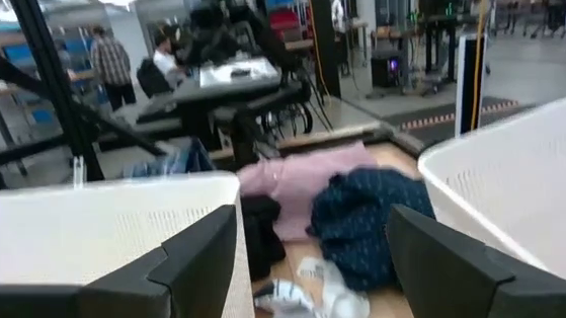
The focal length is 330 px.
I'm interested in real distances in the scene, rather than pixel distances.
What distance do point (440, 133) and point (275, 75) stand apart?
2595 millimetres

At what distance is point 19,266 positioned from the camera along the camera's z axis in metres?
0.269

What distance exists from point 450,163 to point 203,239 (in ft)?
0.690

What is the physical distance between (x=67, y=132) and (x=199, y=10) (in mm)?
395

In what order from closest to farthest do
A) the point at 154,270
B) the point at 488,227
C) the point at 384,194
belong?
1. the point at 154,270
2. the point at 488,227
3. the point at 384,194

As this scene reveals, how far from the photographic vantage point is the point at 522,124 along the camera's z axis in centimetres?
23.2

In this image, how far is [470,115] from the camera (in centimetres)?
239.9

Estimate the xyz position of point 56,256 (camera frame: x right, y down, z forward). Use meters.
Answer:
(-0.184, 0.079, 0.261)

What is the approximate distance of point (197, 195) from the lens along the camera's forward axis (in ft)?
0.732

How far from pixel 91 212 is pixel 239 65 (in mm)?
1260

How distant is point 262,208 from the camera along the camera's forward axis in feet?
1.642

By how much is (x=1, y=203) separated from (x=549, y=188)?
42.2 cm

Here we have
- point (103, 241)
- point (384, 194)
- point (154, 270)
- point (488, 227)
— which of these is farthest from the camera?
point (384, 194)

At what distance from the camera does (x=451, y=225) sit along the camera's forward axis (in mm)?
209

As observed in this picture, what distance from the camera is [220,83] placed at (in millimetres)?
1209

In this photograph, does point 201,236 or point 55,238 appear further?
point 55,238

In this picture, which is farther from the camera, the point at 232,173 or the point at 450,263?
the point at 232,173

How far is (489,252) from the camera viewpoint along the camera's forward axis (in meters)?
0.071

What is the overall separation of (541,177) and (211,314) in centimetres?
27.2

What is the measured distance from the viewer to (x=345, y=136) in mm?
896

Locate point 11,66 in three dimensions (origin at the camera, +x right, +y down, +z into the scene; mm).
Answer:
(-627, -214, 749)

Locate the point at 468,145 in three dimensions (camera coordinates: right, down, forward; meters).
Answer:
(0.131, -0.010, 0.232)

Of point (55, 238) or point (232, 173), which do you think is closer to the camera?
point (55, 238)
